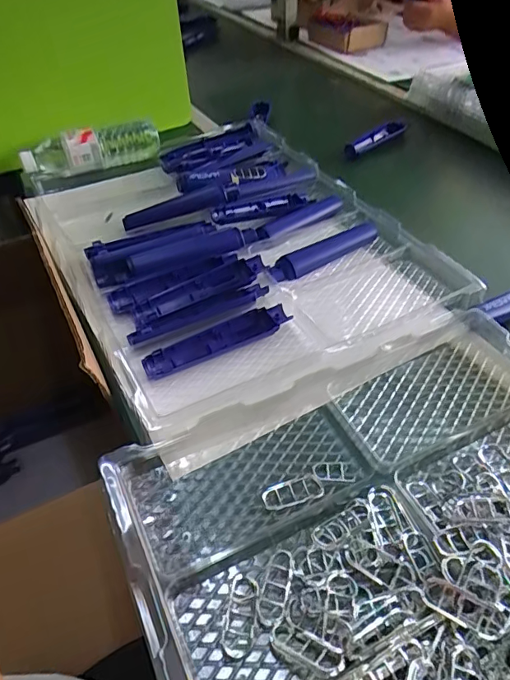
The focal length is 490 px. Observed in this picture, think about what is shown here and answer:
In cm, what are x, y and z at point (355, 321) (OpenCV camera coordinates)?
(11.6, -2.1, 56.3)

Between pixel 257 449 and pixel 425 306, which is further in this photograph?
pixel 425 306

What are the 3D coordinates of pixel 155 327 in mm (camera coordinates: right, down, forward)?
(-109, -14, 536)

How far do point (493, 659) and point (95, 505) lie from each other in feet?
1.32

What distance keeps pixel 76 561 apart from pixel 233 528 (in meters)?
0.24

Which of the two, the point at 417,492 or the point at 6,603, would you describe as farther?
the point at 6,603

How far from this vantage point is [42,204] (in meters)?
0.77

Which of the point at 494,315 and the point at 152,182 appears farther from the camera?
the point at 152,182

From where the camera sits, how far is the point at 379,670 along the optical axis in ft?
1.01

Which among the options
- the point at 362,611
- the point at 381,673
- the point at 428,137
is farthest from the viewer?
the point at 428,137

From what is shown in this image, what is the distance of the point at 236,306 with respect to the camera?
1.844 ft

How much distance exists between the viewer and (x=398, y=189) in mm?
1090

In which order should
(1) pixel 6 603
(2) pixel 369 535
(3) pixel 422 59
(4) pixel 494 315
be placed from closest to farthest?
(2) pixel 369 535, (1) pixel 6 603, (4) pixel 494 315, (3) pixel 422 59

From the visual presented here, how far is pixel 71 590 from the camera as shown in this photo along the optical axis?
523 mm

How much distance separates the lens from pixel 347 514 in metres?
0.40

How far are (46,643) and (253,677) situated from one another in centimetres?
28.9

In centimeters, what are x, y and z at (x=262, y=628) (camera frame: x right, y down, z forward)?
(0.5, 20.3, 34.4)

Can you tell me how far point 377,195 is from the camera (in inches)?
43.00

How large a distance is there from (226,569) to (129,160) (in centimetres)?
71.9

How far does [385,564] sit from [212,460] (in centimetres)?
16.5

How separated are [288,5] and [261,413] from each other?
4.654ft

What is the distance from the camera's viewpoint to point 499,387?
504mm

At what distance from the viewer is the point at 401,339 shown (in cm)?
51.4
